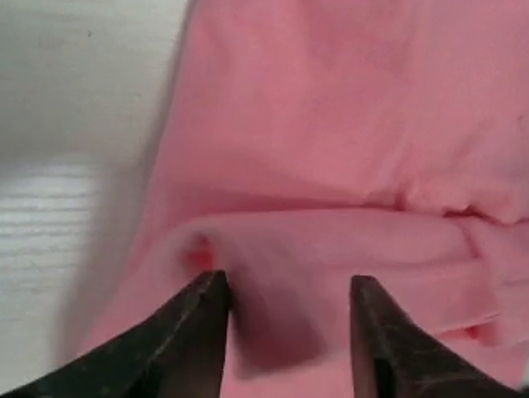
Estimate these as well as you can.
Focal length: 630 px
Looking at this frame, how far are the fingertips from the pink cloth at (418, 66) in meters? -> About 0.115m.
